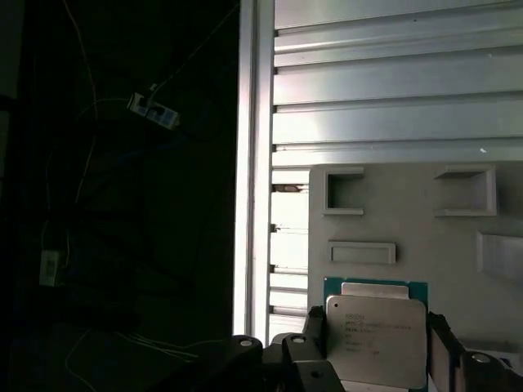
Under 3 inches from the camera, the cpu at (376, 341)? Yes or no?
no

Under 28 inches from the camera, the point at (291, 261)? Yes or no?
yes

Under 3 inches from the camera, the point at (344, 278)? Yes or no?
no

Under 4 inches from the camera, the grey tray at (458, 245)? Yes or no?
no

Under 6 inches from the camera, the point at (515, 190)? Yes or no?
no

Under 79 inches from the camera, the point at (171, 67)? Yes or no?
yes

